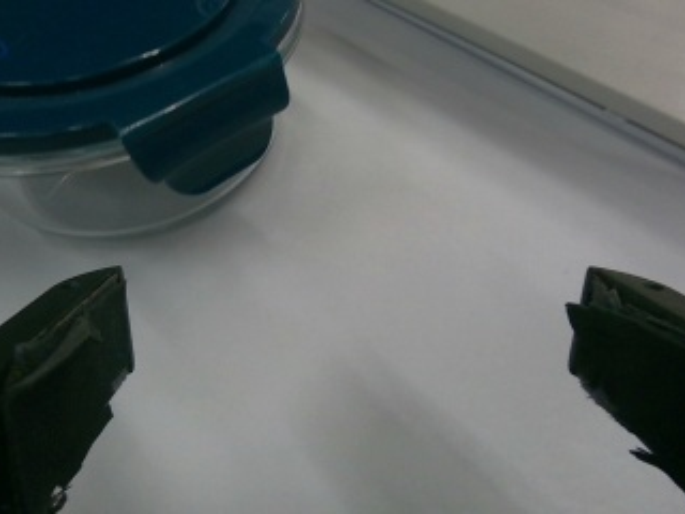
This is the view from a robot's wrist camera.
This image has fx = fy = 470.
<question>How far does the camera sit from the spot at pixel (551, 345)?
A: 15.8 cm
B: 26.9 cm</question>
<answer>A</answer>
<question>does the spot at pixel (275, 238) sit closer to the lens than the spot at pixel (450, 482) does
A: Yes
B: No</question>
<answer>B</answer>
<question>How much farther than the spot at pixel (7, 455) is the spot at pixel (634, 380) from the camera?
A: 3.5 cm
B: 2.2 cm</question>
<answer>B</answer>
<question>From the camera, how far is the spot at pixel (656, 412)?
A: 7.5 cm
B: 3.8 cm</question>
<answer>A</answer>
